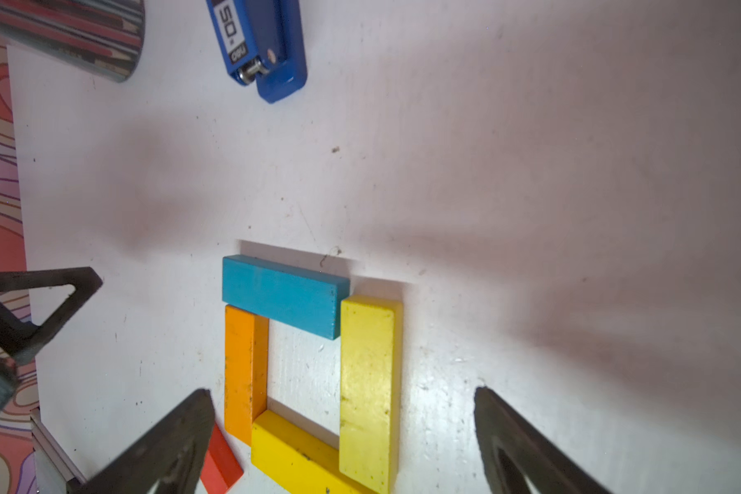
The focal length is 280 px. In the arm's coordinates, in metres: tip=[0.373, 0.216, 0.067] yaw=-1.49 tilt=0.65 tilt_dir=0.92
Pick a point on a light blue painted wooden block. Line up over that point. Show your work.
Light blue painted wooden block: pixel (294, 295)
Spot straight below the gripper: (397, 355)
Offset right in the picture ≈ -0.059 m
Offset up in the picture ≈ 0.022 m
Picture right, in the arm's axes = (cos(yaw), sin(yaw)) = (cos(-1.49), sin(-1.49)) = (0.081, -0.997)
Picture up, in the arm's axes = (-sin(yaw), cos(yaw)) = (0.997, 0.081)
Move = offset right × picture right + offset up × picture up = -0.059 × (0.081, -0.997) + 0.022 × (0.997, 0.081) = (0.017, 0.061) m
Target = tip + move = (0.373, 0.216) + (0.017, 0.061) = (0.390, 0.277) m
Length of the move = √(0.017² + 0.061²) = 0.063 m
Lined up to begin with (within 0.02 m)? 0.063 ≥ 0.02, so no
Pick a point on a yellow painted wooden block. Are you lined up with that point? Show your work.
Yellow painted wooden block: pixel (371, 318)
Spot straight below the gripper: (397, 355)
Offset right in the picture ≈ -0.012 m
Offset up in the picture ≈ 0.016 m
Picture right, in the arm's axes = (cos(yaw), sin(yaw)) = (cos(-1.49), sin(-1.49)) = (0.081, -0.997)
Picture up, in the arm's axes = (-sin(yaw), cos(yaw)) = (0.997, 0.081)
Move = offset right × picture right + offset up × picture up = -0.012 × (0.081, -0.997) + 0.016 × (0.997, 0.081) = (0.015, 0.013) m
Target = tip + move = (0.373, 0.216) + (0.015, 0.013) = (0.388, 0.229) m
Length of the move = √(0.015² + 0.013²) = 0.01985 m
Lined up (within 0.02 m)? 0.01985 < 0.02, so yes
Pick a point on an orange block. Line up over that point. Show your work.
Orange block: pixel (245, 326)
Spot straight below the gripper: (397, 355)
Offset right in the picture ≈ -0.105 m
Offset up in the picture ≈ -0.003 m
Picture right, in the arm's axes = (cos(yaw), sin(yaw)) = (cos(-1.49), sin(-1.49)) = (0.081, -0.997)
Picture up, in the arm's axes = (-sin(yaw), cos(yaw)) = (0.997, 0.081)
Move = offset right × picture right + offset up × picture up = -0.105 × (0.081, -0.997) + (-0.003) × (0.997, 0.081) = (-0.011, 0.104) m
Target = tip + move = (0.373, 0.216) + (-0.011, 0.104) = (0.362, 0.320) m
Length of the move = √((-0.011)² + 0.104²) = 0.105 m
Lined up to begin with (within 0.02 m)? 0.105 ≥ 0.02, so no
